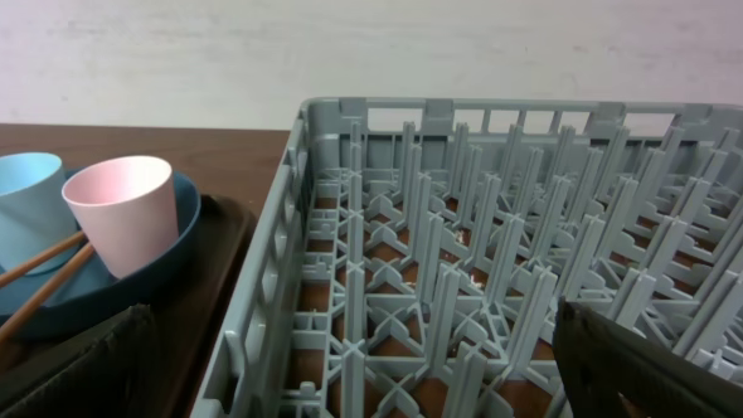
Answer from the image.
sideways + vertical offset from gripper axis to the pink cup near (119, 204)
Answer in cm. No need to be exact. left: 16 centimeters; down: 6 centimeters
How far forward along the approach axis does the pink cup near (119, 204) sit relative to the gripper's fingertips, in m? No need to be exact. 0.18 meters
